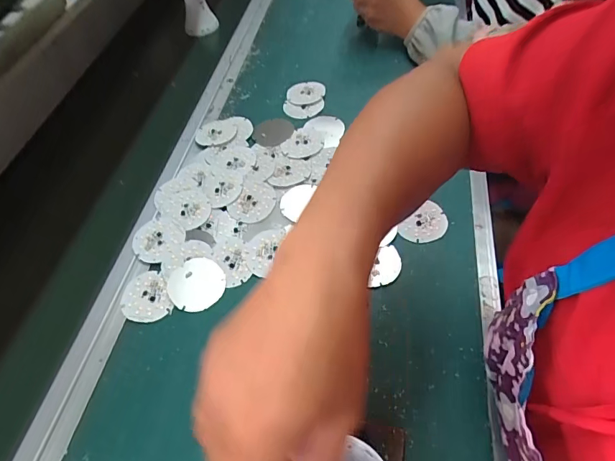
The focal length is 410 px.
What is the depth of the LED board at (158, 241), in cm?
48.2
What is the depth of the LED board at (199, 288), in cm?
44.5
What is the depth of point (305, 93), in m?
0.636
